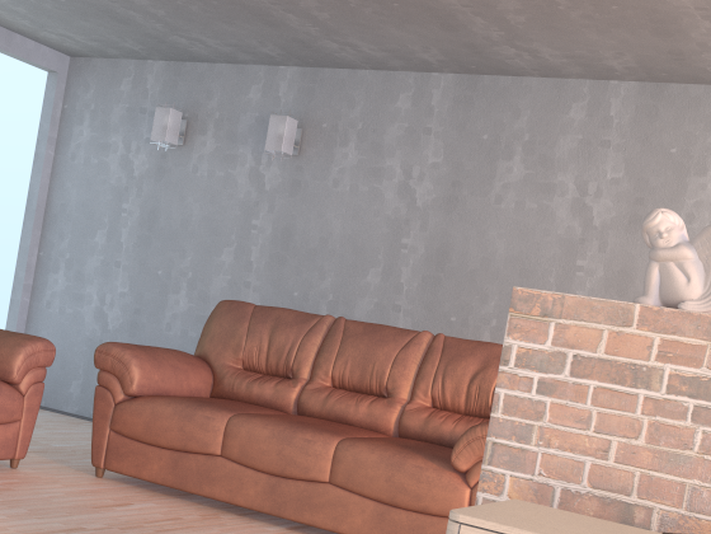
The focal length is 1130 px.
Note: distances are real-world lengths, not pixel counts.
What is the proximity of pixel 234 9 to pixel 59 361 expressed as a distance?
2966mm

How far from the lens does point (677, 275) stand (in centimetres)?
238

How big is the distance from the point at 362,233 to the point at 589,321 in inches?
174

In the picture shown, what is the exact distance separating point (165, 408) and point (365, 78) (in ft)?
8.79

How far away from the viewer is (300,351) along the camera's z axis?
5684 millimetres

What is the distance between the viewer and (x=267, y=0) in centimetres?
578

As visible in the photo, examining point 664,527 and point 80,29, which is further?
point 80,29

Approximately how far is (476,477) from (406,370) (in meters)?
1.05

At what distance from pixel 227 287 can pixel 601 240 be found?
7.81 feet

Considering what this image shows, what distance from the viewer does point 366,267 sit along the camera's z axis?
22.1ft

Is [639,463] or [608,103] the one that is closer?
[639,463]

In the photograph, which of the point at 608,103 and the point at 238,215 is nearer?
the point at 608,103

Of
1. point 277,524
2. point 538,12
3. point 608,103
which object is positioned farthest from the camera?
point 608,103

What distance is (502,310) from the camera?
633cm

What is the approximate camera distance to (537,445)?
2408 mm

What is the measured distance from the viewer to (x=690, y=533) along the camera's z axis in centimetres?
225

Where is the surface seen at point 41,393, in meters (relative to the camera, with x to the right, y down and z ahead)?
(-1.48, 0.59, 5.21)

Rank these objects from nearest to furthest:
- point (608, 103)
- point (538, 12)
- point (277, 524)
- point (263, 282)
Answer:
point (277, 524) → point (538, 12) → point (608, 103) → point (263, 282)

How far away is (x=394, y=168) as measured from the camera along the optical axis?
22.1 feet

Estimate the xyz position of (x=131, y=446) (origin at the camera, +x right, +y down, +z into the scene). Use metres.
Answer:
(-1.05, 0.84, 5.22)

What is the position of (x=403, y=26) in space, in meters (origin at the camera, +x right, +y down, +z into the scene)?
(0.24, -1.22, 5.84)

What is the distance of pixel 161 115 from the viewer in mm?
7345

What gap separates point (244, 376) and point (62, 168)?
2920 millimetres
